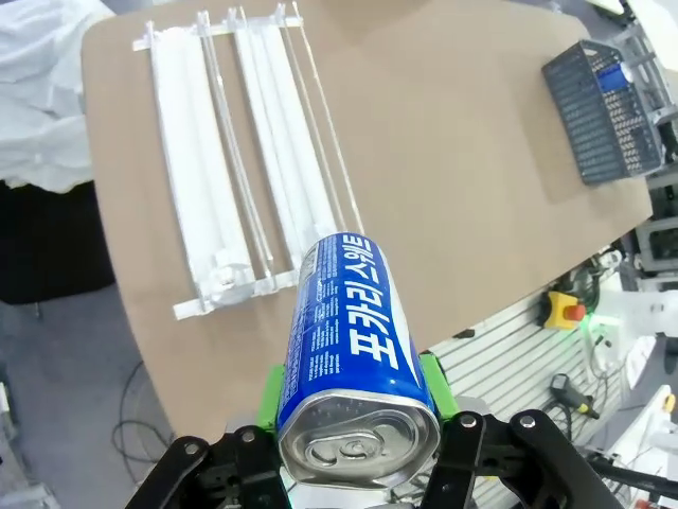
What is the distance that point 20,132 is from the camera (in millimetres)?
602

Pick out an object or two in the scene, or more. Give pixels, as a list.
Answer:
- blue-and-white Pocari Sweat can (355,339)

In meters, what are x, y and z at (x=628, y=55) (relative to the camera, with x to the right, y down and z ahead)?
(2.445, -1.731, 2.241)

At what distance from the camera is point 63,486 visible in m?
1.001

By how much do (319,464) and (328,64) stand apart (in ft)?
1.742

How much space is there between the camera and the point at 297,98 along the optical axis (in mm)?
487

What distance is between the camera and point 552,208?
25.23 inches

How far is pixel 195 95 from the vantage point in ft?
1.448

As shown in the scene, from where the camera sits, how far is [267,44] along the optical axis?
0.479 metres

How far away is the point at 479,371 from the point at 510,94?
0.545 metres

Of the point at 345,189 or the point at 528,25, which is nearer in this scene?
the point at 345,189

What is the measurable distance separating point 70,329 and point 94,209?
1.851ft

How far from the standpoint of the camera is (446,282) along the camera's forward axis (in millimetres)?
547

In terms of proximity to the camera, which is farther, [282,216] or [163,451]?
[163,451]

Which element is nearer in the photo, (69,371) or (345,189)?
(345,189)

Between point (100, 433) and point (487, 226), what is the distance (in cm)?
137.8

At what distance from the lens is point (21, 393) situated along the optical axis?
998 millimetres

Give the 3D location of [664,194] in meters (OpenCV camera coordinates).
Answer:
(2.222, -0.451, 1.924)
